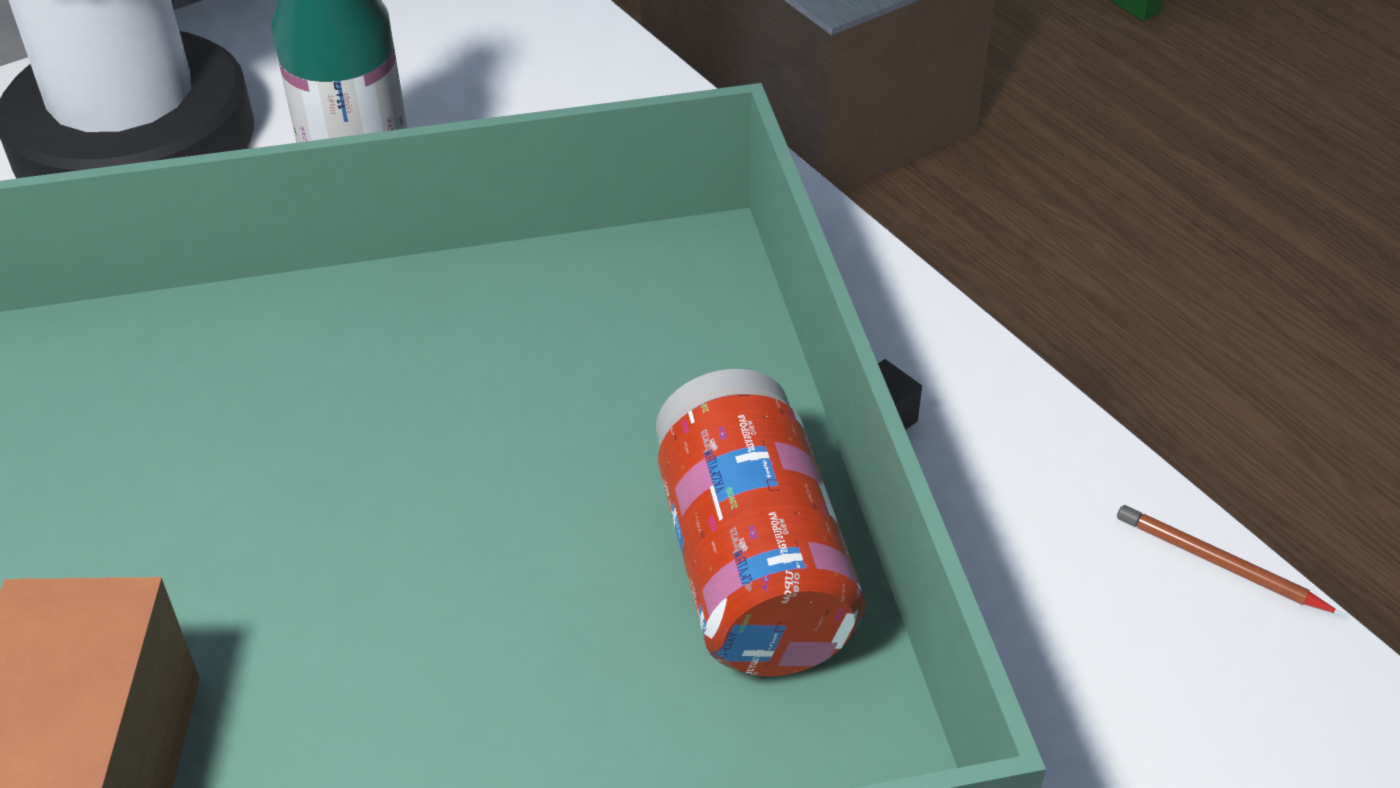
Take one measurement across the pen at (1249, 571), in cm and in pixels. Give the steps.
True size ≈ 9.8 cm
Opposite edges: (1118, 510), (1344, 615)
Apparent size = sqrt((1344 - 1118)^2 + (615 - 510)^2) = 249 px
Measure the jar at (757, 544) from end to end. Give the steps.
True size ≈ 12.8 cm
Opposite edges: (699, 377), (802, 670)
Apparent size = sqrt((802 - 699)^2 + (670 - 377)^2) = 311 px
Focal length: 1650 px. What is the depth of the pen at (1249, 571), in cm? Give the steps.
Depth = focal length * true size / apparent size = 1650 * 9.8 / 249 = 64.9 cm
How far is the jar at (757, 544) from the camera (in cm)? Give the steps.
Depth = focal length * true size / apparent size = 1650 * 12.8 / 311 = 67.9 cm
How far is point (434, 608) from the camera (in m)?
0.678
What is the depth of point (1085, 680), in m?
0.653
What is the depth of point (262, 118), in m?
0.927
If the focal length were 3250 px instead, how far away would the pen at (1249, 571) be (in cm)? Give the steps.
Depth = focal length * true size / apparent size = 3250 * 9.8 / 249 = 127.9 cm
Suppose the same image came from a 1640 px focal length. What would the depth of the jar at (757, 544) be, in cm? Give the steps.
Depth = focal length * true size / apparent size = 1640 * 12.8 / 311 = 67.5 cm
